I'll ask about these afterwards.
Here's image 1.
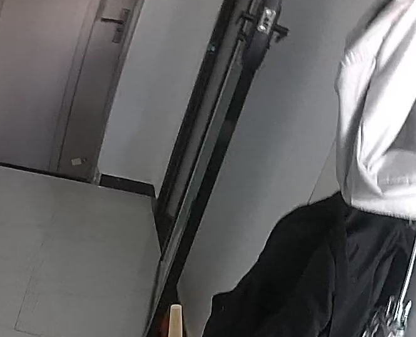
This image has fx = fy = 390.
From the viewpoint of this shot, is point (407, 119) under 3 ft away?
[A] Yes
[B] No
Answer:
[A]
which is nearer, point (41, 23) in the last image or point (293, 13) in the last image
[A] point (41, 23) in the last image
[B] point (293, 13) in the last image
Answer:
[B]
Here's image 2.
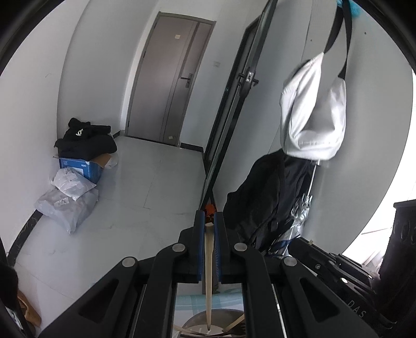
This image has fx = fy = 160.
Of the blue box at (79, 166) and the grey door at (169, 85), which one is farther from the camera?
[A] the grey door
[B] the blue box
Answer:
[A]
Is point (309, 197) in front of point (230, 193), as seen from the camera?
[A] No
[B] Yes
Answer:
[B]
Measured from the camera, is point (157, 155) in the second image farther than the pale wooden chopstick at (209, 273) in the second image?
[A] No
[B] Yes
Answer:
[B]
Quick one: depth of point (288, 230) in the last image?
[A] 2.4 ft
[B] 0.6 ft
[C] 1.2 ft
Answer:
[C]
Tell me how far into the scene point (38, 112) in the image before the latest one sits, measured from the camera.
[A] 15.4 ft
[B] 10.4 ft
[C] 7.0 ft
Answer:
[C]
